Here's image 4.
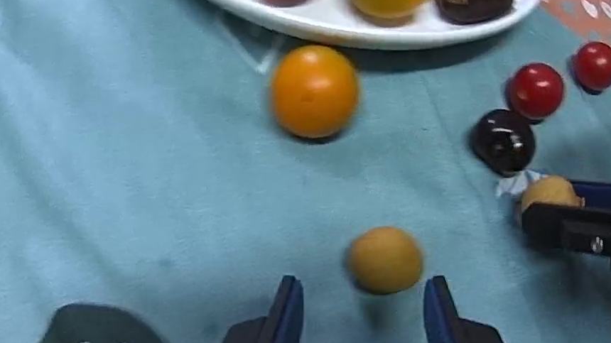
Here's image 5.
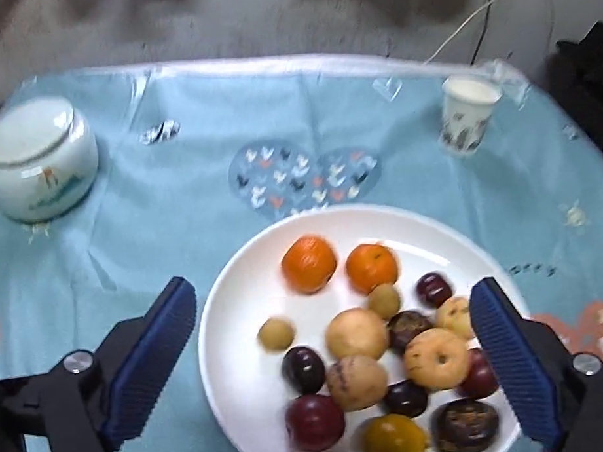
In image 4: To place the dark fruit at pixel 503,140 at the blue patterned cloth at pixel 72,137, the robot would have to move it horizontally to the left in the image.
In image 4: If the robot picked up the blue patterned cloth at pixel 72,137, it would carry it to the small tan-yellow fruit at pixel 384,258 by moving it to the right in the frame.
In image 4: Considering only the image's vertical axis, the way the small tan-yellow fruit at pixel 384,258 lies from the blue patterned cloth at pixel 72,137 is down.
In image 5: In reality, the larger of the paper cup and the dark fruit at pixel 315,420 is the paper cup.
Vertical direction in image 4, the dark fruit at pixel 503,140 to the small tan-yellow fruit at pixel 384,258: down.
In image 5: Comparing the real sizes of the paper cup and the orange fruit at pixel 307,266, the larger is the paper cup.
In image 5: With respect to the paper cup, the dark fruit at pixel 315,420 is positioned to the left in the frame.
